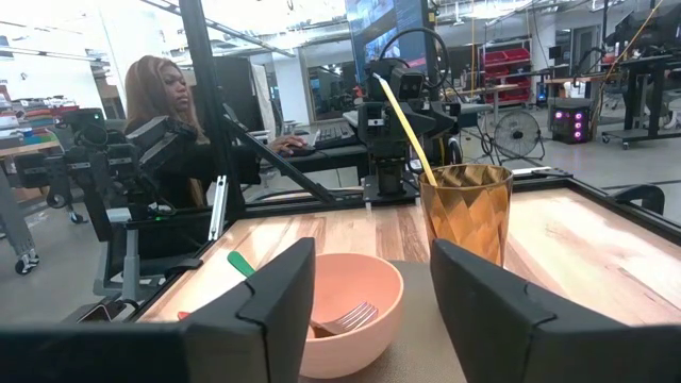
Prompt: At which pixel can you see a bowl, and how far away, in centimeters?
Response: 365,338, 28.2 cm

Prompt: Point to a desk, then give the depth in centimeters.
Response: 270,236, 66.7 cm

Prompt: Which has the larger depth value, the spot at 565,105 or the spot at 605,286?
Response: the spot at 565,105

